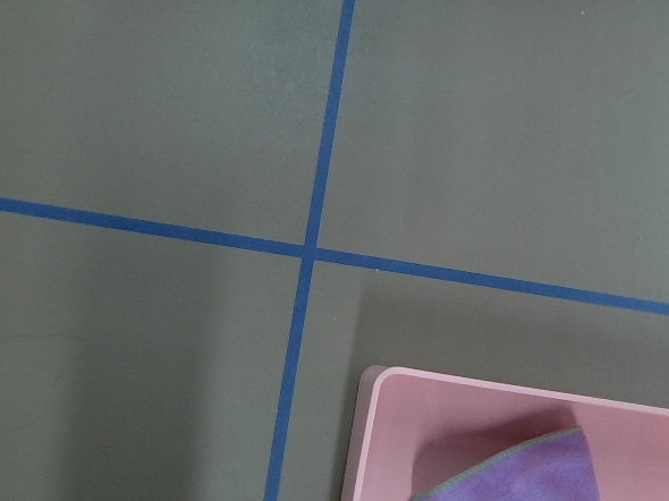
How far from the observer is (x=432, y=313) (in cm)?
42.6

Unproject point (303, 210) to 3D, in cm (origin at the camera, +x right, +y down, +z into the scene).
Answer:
(-2.5, -3.2, 42.3)

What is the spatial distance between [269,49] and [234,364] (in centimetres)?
25.6

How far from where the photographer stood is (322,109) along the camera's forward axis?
1.418ft

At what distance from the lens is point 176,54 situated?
423 mm

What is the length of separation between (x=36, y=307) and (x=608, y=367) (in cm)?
45.9

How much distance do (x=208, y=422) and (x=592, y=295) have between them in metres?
0.33

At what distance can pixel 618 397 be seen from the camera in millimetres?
437

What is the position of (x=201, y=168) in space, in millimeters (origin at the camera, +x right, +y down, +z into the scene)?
(-105, -65, 417)

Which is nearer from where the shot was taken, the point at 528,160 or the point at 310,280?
the point at 310,280

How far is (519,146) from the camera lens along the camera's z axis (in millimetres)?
449

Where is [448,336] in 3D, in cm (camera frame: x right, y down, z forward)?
(9.3, 7.0, 42.6)

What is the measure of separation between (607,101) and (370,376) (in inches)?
12.86

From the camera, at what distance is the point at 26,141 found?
1.329 ft

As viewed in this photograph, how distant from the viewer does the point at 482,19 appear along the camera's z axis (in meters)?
0.46

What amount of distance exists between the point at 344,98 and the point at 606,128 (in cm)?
23.5

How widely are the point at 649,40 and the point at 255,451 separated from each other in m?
0.50

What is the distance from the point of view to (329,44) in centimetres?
43.8

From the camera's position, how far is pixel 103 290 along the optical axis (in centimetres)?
40.1

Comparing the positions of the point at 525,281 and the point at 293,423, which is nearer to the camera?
the point at 293,423

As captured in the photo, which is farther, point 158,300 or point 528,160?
point 528,160
